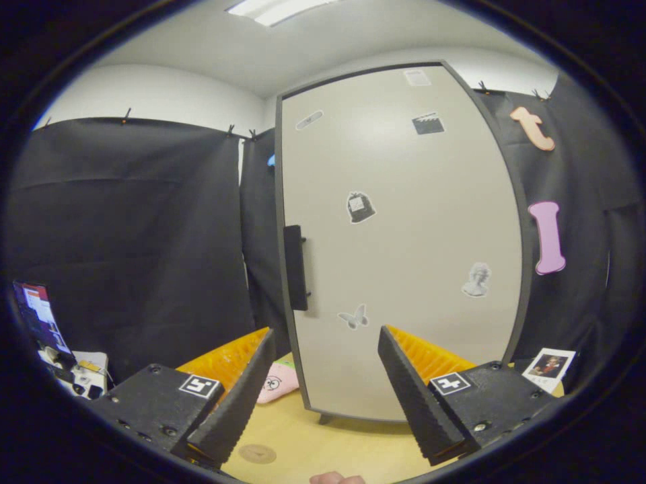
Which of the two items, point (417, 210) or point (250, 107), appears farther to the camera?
point (250, 107)

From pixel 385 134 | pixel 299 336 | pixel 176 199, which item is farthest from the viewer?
pixel 176 199

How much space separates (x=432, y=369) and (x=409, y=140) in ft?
0.983

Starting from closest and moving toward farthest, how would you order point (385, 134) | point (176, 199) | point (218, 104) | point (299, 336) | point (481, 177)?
1. point (481, 177)
2. point (385, 134)
3. point (299, 336)
4. point (176, 199)
5. point (218, 104)

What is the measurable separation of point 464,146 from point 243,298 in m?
1.198

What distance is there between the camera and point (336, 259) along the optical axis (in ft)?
1.007

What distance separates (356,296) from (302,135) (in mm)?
312

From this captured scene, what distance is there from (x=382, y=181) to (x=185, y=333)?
3.354 ft

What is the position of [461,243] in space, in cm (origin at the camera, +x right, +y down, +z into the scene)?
(17.3, 0.1, 22.7)

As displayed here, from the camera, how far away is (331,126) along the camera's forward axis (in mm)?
306

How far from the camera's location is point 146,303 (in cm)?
72.7

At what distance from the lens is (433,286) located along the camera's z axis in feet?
0.800

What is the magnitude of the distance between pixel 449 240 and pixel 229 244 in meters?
1.062

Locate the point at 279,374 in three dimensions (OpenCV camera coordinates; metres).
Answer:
(-0.146, 0.504, 0.584)

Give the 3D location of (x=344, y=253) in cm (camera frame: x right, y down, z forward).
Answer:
(3.1, 1.8, 30.0)

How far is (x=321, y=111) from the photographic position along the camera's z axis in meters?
0.312

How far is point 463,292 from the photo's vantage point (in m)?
0.225

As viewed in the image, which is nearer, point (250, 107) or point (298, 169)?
point (298, 169)

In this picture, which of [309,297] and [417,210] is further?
[309,297]

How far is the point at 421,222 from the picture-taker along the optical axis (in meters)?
0.251

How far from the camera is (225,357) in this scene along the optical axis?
0.298 ft

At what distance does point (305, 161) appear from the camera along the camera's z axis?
0.327m

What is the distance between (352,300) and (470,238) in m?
0.189
